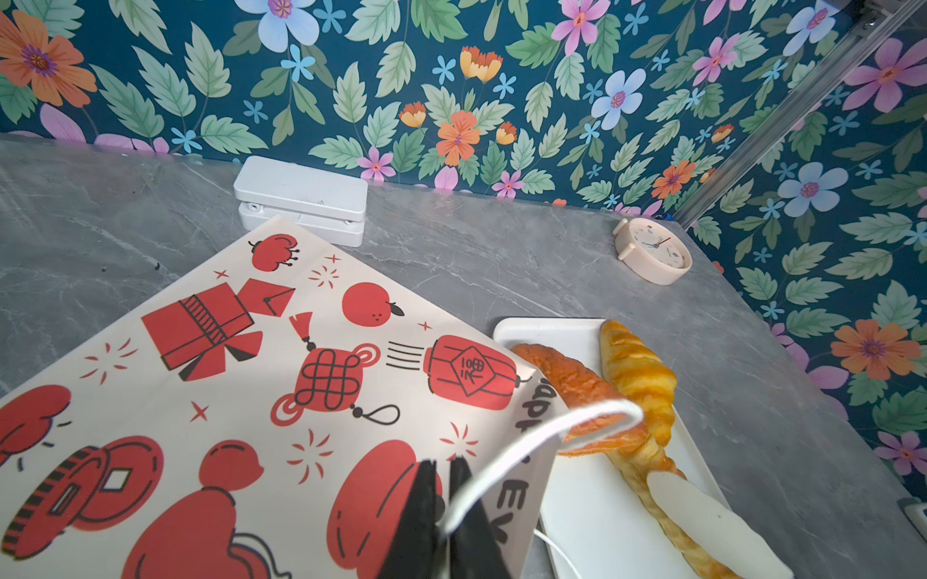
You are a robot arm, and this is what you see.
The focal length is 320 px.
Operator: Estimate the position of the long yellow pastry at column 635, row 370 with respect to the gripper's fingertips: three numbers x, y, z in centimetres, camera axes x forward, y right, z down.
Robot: (27.4, 21.8, 3.2)
